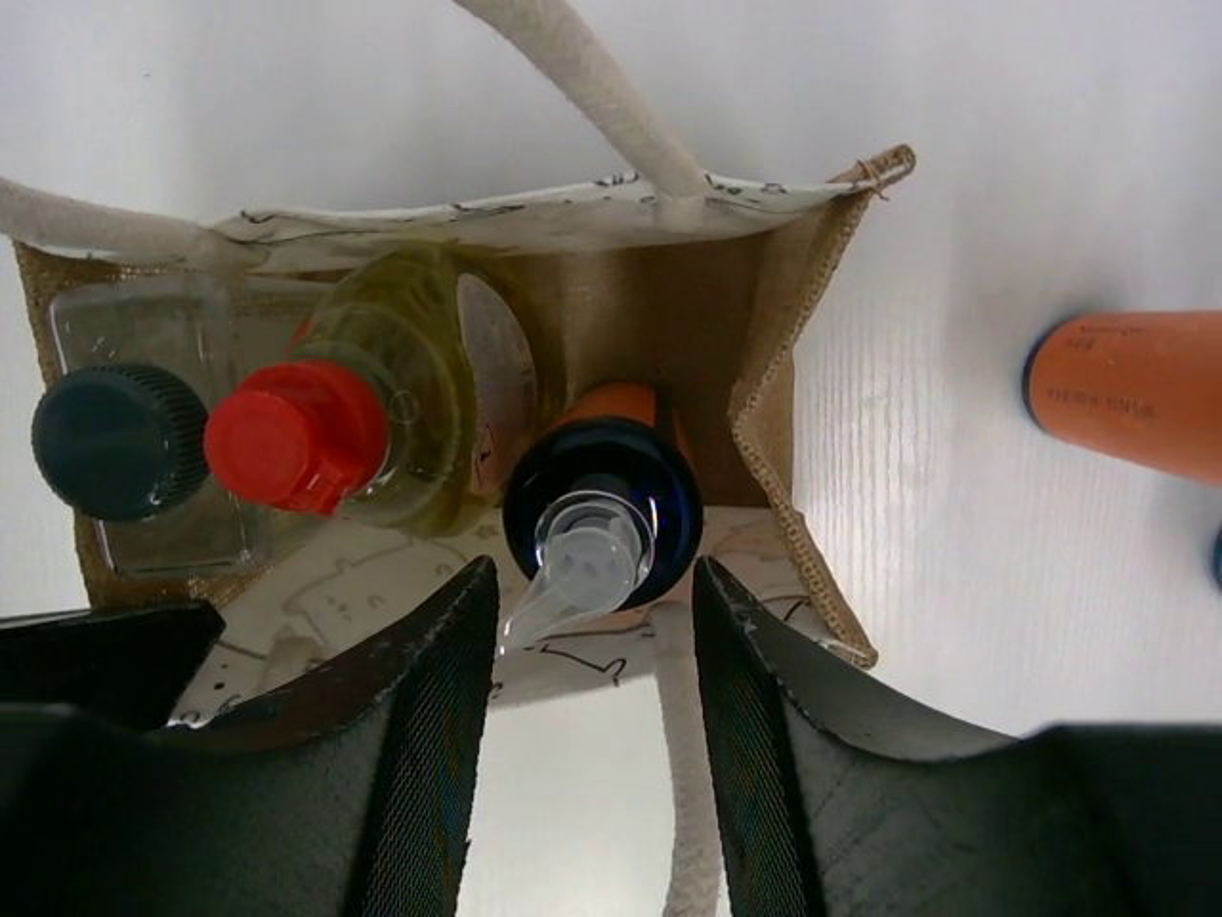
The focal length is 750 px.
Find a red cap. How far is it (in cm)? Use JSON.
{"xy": [298, 438], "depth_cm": 13.3}
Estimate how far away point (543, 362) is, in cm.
31.9
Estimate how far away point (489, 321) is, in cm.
24.7
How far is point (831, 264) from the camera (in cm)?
16.7
